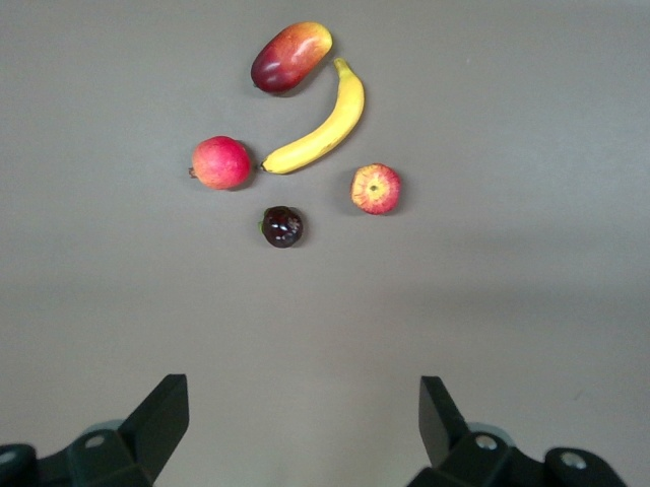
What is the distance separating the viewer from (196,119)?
0.60 metres

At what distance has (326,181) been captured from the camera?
593 mm

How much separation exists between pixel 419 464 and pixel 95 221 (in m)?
0.66

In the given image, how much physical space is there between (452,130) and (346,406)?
458mm

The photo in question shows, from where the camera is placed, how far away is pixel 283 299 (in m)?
0.62

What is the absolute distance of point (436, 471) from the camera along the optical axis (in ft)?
0.28

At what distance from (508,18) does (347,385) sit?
588mm

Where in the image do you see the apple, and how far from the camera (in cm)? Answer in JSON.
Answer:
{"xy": [376, 190], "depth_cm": 52.7}

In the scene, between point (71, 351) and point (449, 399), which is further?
point (71, 351)

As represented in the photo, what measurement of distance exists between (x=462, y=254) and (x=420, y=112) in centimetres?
21.7

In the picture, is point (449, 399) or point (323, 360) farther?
point (323, 360)

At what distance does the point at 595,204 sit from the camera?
0.56 metres

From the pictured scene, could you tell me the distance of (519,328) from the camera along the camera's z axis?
594 mm

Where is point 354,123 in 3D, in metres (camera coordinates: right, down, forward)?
(0.038, -0.176, 0.554)

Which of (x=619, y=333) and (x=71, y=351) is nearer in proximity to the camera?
(x=619, y=333)

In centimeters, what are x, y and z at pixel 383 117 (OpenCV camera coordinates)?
(8.0, -19.1, 57.2)

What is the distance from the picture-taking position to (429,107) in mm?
564

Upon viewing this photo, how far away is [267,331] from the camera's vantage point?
0.63 meters
